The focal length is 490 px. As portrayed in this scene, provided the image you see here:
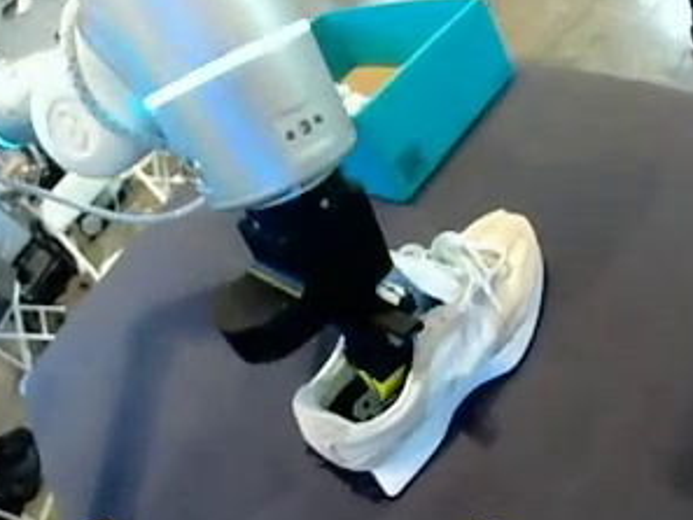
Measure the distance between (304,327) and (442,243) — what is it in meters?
0.168

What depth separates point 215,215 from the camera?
84.5cm

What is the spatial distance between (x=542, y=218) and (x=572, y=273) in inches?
3.27

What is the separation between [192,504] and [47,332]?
295.0cm

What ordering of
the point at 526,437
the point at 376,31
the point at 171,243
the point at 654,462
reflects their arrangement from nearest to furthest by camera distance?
1. the point at 654,462
2. the point at 526,437
3. the point at 376,31
4. the point at 171,243

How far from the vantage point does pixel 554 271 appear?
1.485 feet

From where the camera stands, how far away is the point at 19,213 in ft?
9.727

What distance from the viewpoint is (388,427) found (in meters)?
0.344

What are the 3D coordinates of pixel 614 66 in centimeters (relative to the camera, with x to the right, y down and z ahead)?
(120.0, -92.0, 185.5)

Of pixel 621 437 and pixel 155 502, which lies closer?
pixel 621 437

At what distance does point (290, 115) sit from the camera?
0.233 m

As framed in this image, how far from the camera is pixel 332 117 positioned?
0.251m

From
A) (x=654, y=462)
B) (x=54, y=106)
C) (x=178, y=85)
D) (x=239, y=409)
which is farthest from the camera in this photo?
(x=239, y=409)

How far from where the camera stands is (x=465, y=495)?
35.6cm

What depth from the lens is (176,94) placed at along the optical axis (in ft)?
0.709

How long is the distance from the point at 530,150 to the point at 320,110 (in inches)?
16.33

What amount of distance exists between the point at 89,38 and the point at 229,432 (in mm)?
436

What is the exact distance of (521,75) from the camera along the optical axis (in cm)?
68.3

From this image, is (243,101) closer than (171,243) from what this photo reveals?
Yes

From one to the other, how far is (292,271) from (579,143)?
17.27 inches

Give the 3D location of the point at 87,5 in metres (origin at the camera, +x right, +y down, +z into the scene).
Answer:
(-0.121, -0.134, 0.197)

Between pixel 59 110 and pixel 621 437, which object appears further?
pixel 621 437

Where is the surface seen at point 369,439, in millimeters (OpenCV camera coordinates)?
(19, 131, 344)
